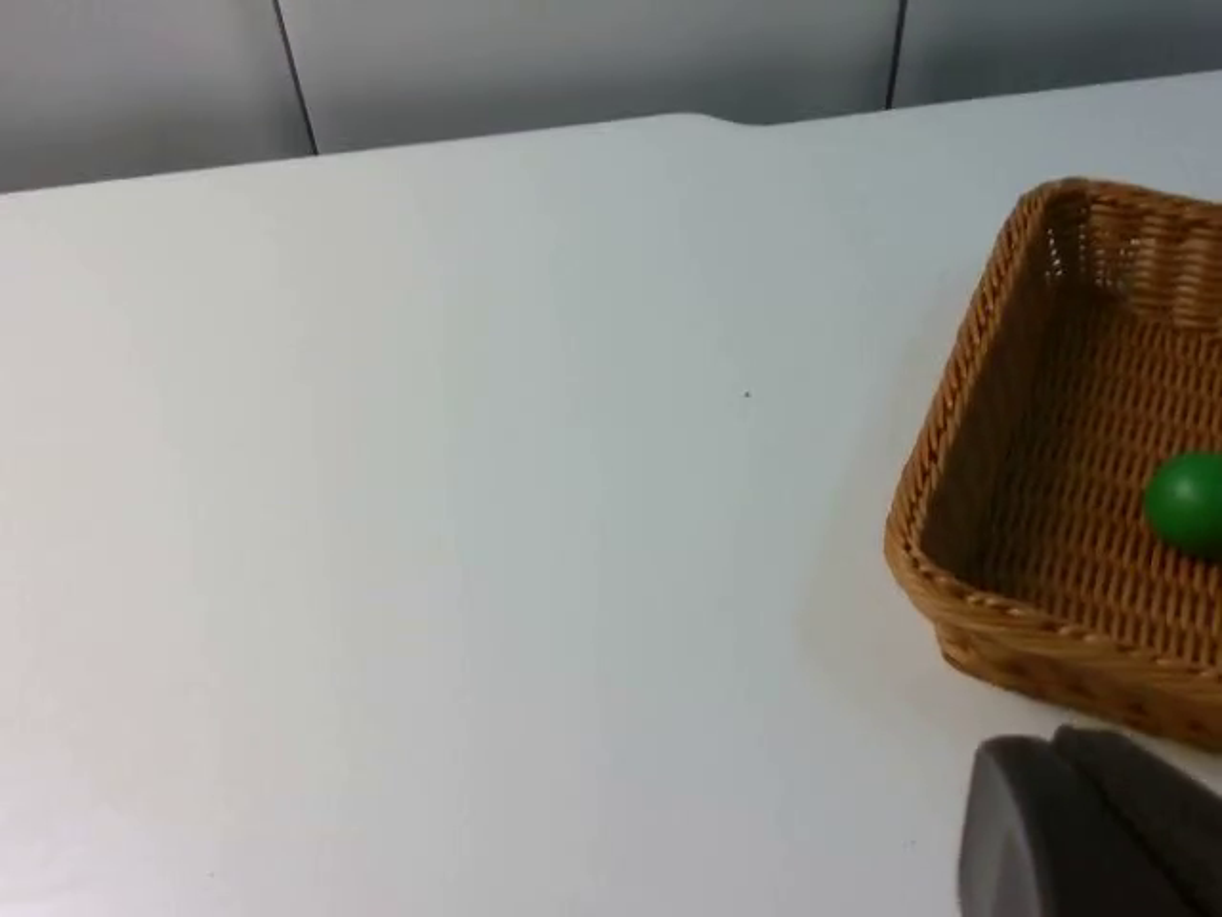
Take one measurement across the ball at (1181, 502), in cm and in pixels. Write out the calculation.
Physical span ~ 4.0 cm
Edge pixels: (1181, 453), (1181, 551)
Apparent span = 551 - 453 = 98 px
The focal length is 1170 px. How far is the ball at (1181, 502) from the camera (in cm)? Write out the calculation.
Depth = focal length * physical span / apparent span = 1170 * 4.0 / 98 = 47.8 cm
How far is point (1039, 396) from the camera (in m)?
0.56
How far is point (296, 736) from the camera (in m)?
0.46
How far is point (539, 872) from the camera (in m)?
0.42
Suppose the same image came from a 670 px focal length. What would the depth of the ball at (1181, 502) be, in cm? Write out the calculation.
Depth = focal length * physical span / apparent span = 670 * 4.0 / 98 = 27.3 cm
